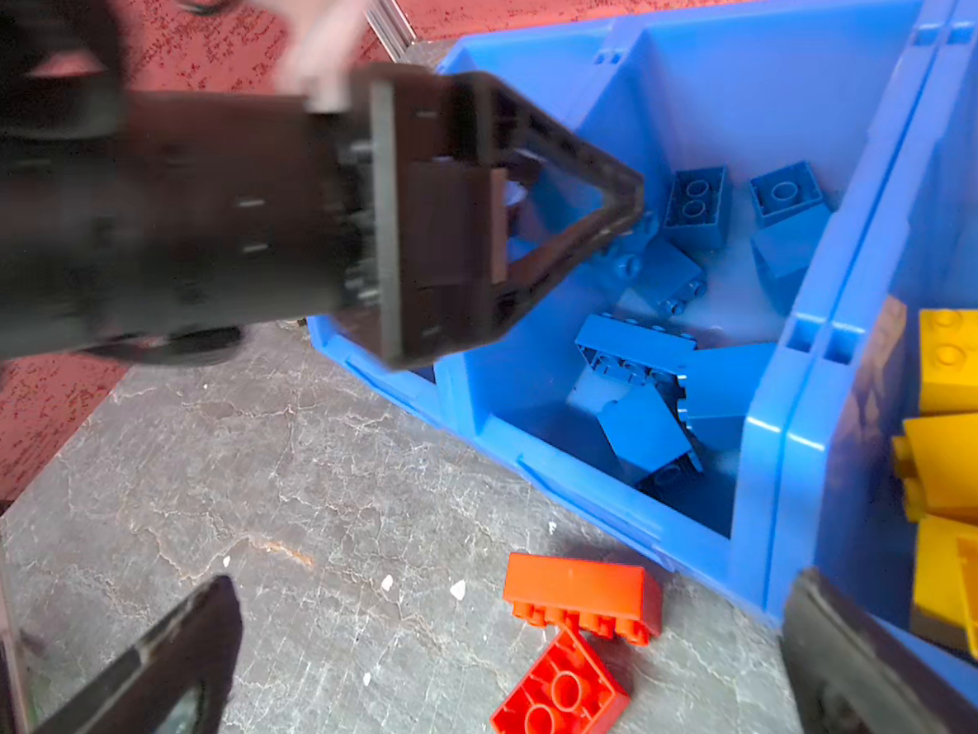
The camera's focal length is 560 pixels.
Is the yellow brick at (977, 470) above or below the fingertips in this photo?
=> The yellow brick at (977, 470) appears above the fingertips in the photo.
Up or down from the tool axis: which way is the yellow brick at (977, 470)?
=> In the gripper's frame, pointing straight at the yellow brick at (977, 470) requires the gripper to move down.
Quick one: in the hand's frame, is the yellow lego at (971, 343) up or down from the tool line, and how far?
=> For the arm to point straight at the yellow lego at (971, 343), its up/down shift in the tool frame is 2.1 cm down.
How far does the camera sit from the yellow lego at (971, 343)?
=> It's 21.2 cm away.
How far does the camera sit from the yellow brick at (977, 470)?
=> It's 19.5 cm away.
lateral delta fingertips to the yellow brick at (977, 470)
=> Roughly 16.5 cm to the right for the yellow brick at (977, 470).
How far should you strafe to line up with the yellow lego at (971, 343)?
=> Roughly 17.8 cm to the right.
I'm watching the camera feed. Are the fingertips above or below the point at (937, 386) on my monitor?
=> In the picture, the fingertips are below the point at (937, 386).
